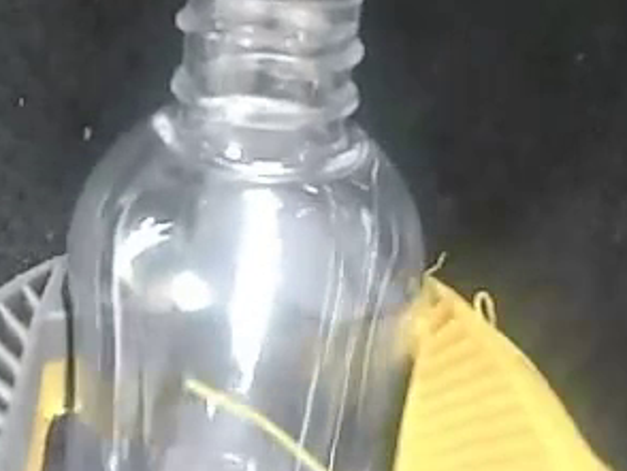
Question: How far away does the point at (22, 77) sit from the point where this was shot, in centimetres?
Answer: 13

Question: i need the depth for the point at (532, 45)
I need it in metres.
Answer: 0.13

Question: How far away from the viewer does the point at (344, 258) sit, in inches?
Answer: 4

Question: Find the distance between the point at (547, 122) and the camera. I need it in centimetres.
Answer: 13

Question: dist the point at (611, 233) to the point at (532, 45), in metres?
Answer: 0.03

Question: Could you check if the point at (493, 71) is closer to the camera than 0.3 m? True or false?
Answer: True.

